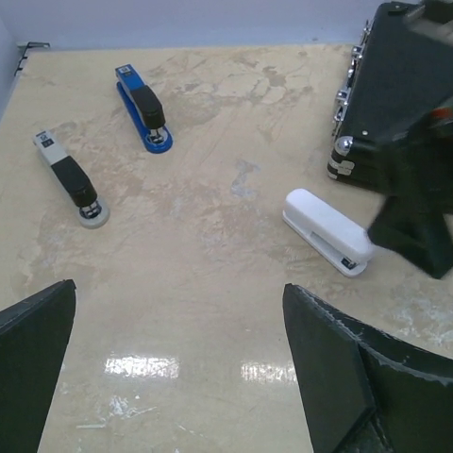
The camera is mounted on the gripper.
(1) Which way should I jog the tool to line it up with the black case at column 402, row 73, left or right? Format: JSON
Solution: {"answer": "right"}
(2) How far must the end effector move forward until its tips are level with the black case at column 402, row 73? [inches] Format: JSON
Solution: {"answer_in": 13.9}
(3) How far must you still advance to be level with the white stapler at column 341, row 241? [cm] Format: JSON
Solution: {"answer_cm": 14.4}
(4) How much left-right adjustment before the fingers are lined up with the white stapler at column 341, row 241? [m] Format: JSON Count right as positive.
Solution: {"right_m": 0.145}
